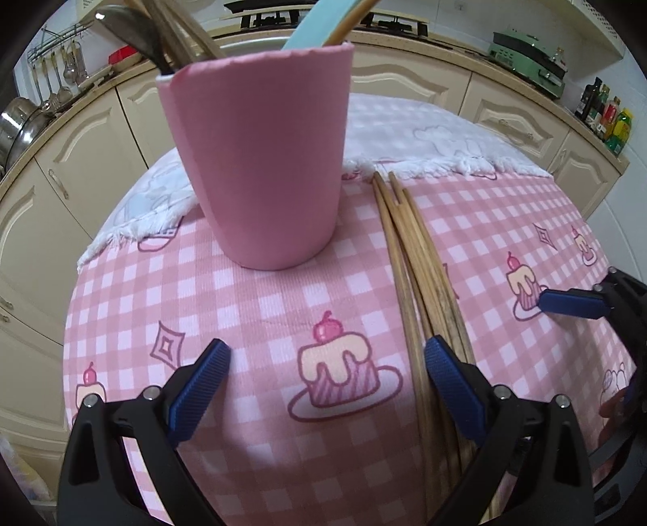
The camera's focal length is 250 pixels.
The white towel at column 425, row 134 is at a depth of twenty-three centimetres.
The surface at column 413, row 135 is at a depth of twenty-two centimetres.
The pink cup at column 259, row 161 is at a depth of eight centimetres.
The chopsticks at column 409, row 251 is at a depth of fourteen centimetres.
